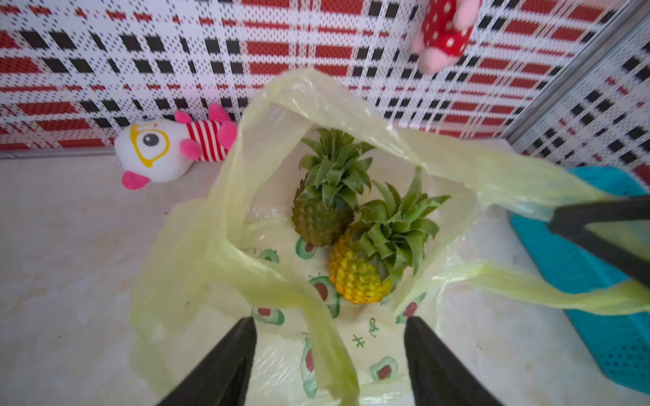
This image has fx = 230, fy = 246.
[request] How far ahead along the tool axis is the leafy green crown seen at <337, 176> from the TCP?
[reply] 161 millimetres.
[request] alignment move for the leafy green crown seen at <337, 176>?
[reply] 10 millimetres right, 1 millimetre up.
